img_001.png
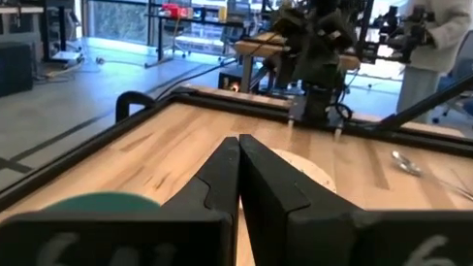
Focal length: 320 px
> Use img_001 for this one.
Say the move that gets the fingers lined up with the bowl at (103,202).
left 11.9 cm; down 16.0 cm
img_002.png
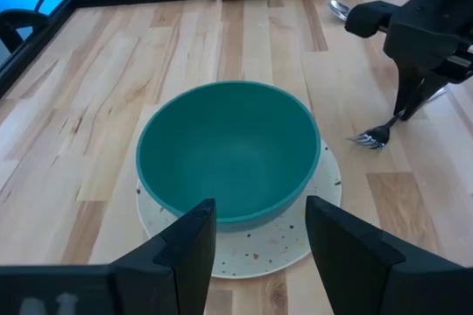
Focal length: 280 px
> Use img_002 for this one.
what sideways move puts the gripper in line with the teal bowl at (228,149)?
left 1.6 cm
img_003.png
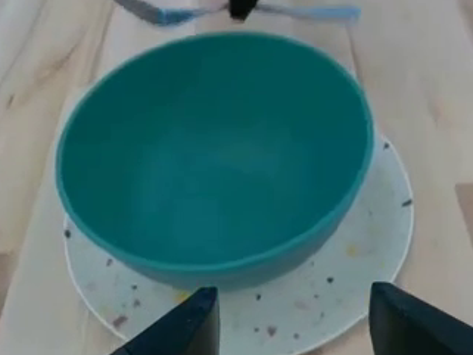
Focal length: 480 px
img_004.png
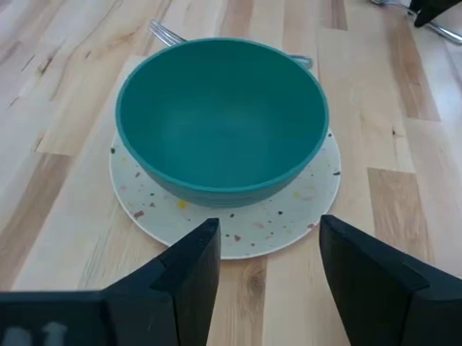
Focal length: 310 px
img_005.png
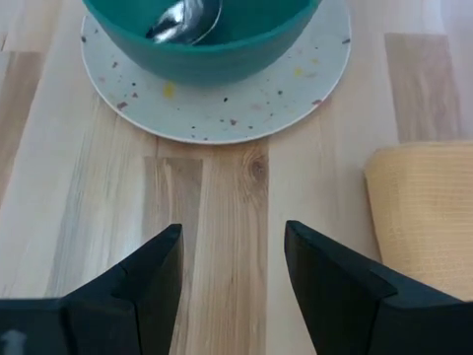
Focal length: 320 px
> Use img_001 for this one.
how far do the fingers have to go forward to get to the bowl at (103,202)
about 16.9 cm
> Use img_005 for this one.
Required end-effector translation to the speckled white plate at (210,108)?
left 0.5 cm; up 2.6 cm; forward 13.5 cm
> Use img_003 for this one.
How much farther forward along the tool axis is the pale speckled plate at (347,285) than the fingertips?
about 12.7 cm
